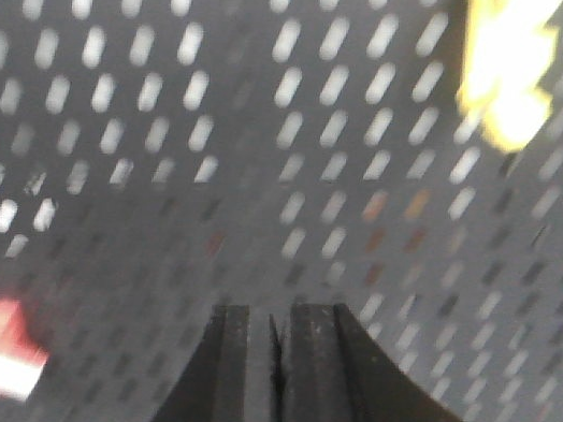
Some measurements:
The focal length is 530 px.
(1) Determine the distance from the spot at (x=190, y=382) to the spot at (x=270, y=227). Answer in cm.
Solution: 12.1 cm.
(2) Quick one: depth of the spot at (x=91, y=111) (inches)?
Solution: 7.4 in.
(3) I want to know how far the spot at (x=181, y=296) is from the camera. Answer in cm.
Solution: 22.6 cm.
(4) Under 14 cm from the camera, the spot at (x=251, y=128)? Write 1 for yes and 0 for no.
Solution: 0
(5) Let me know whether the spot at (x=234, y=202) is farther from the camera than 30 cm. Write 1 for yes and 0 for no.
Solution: 0
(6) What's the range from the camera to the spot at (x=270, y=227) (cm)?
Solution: 20.2 cm.
